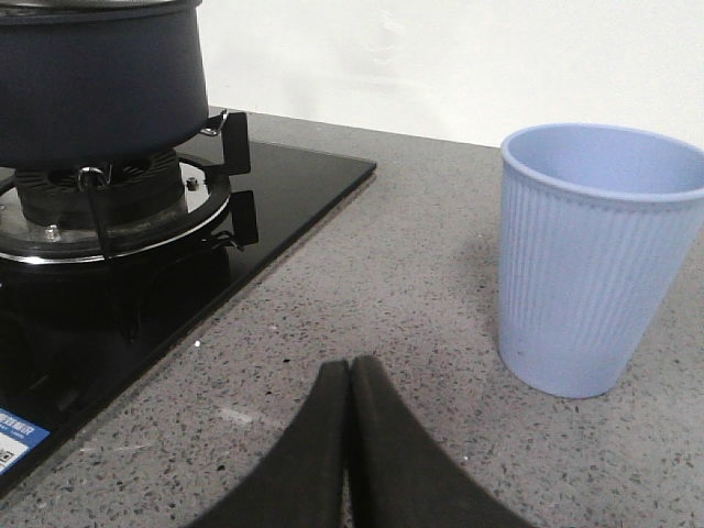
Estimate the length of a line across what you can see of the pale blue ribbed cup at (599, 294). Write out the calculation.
True size ≈ 12.1 cm
Edges: (598, 394), (603, 126)
Size in the image = sqrt((603 - 598)^2 + (394 - 126)^2) = 268 px
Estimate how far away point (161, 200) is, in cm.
37.3
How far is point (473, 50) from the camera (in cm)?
50.9
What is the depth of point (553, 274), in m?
0.21
